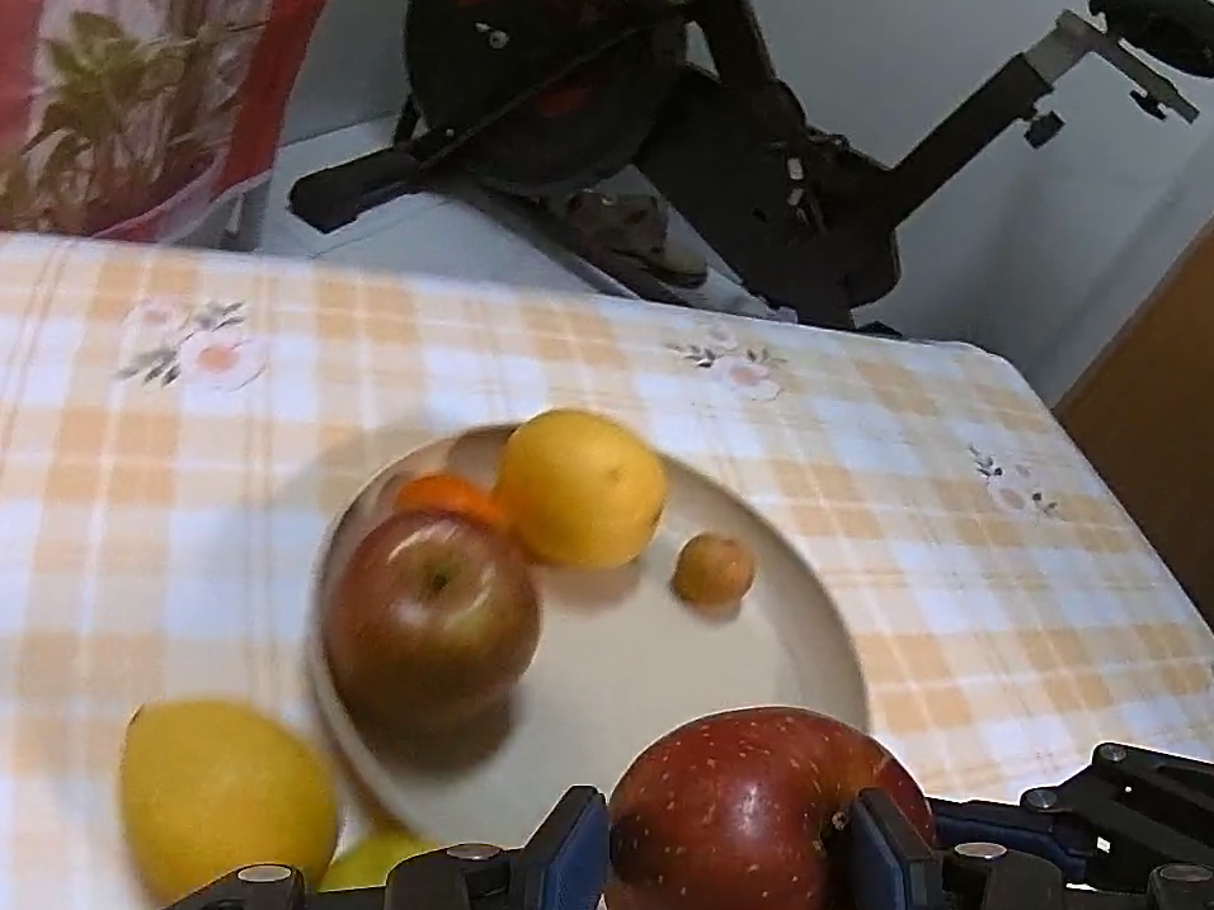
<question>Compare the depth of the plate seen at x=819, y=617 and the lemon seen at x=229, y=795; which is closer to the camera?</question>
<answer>The lemon is nearer the lens.</answer>
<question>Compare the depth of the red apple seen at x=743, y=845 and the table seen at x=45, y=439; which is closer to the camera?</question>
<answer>The red apple is nearer the lens.</answer>
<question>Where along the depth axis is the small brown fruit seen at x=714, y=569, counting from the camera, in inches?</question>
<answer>Depth: 14.1in.</answer>
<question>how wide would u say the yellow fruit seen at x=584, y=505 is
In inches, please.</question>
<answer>Looks like 2.3in.</answer>
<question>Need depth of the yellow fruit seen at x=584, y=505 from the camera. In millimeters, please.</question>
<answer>Roughly 314mm.</answer>
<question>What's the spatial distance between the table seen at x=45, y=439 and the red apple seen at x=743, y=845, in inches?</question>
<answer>Roughly 12.0in in a straight line.</answer>
